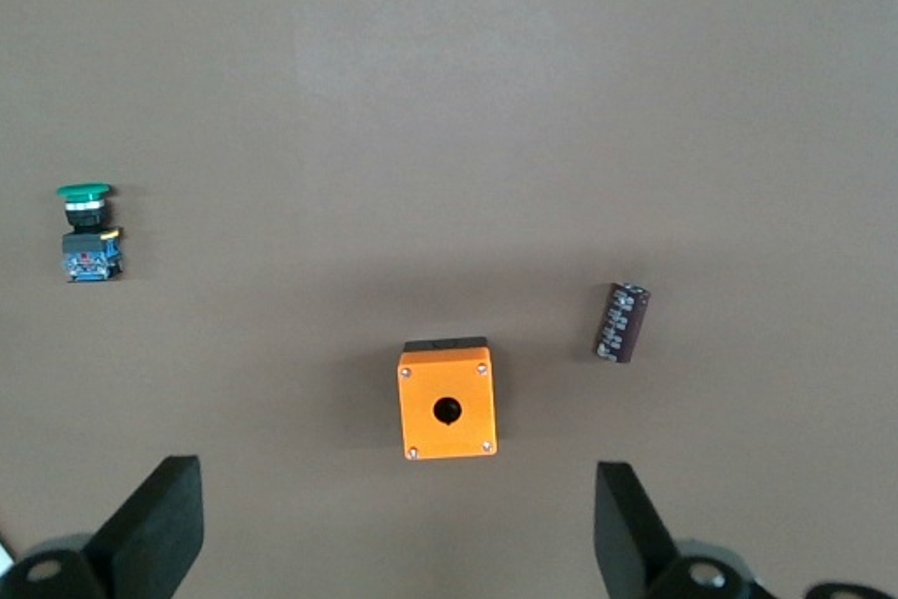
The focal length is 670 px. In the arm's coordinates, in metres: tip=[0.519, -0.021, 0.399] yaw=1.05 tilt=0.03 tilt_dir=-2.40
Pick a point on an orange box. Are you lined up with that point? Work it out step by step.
Orange box: at (447, 377)
Going straight down, the gripper lands at: (444, 252)
Offset right in the image ≈ 0.003 m
Offset up in the image ≈ -0.089 m
Image right, in the arm's axes = (cos(yaw), sin(yaw)) = (cos(1.05), sin(1.05)) = (0.498, 0.867)
Image up, in the arm's axes = (-sin(yaw), cos(yaw)) = (-0.867, 0.498)
Move = offset right × image right + offset up × image up = 0.003 × (0.498, 0.867) + (-0.089) × (-0.867, 0.498) = (0.079, -0.042) m
Target = tip + move = (0.519, -0.021) + (0.079, -0.042) = (0.598, -0.063) m
Length of the move = √(0.079² + (-0.042)²) = 0.089 m
Lined up (within 0.02 m)? 0.089 ≥ 0.02, so no
